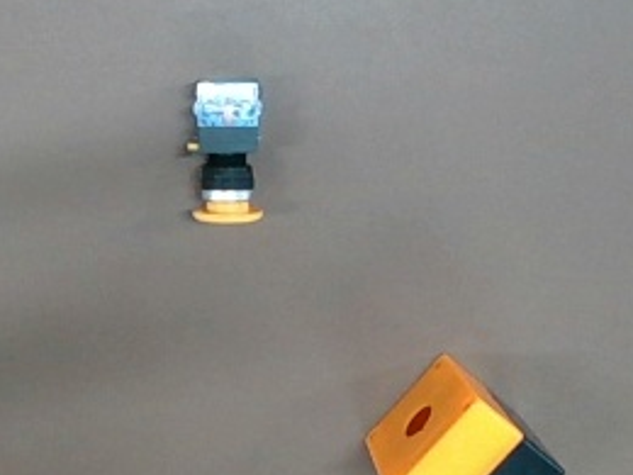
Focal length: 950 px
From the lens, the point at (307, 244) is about 54 centimeters away.
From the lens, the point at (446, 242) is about 55 centimeters away.
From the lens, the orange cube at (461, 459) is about 50 centimeters away.
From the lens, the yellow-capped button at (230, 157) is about 51 centimeters away.
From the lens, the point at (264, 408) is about 56 centimeters away.
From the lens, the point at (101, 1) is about 50 centimeters away.
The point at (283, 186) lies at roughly 54 centimeters from the camera.
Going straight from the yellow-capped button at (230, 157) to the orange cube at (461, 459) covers 20 centimeters.
